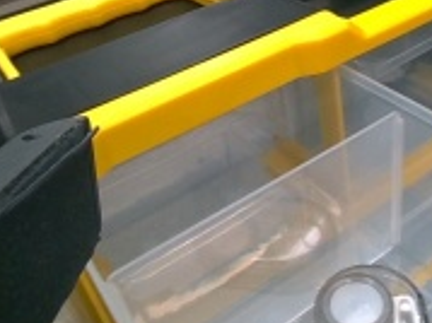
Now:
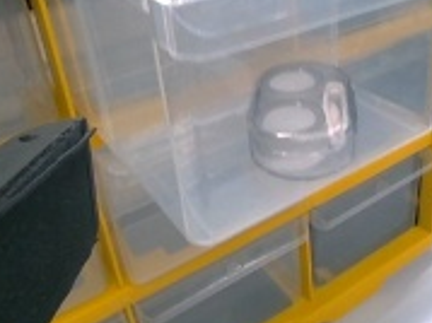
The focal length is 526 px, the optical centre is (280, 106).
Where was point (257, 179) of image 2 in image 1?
out of view
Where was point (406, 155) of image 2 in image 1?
out of view
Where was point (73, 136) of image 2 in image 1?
on the gripper
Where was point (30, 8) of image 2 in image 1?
hidden
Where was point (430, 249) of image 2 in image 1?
out of view
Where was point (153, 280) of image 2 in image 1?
out of view
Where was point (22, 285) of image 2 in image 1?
on the gripper
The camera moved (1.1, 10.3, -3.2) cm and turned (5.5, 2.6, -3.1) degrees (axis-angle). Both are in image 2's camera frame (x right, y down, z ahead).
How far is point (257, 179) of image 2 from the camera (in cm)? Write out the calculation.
In image 1: out of view, so can't triangulate
Estimated depth ~ 16.6 cm
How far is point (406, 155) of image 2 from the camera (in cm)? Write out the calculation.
In image 1: out of view, so can't triangulate
Estimated depth ~ 37.4 cm
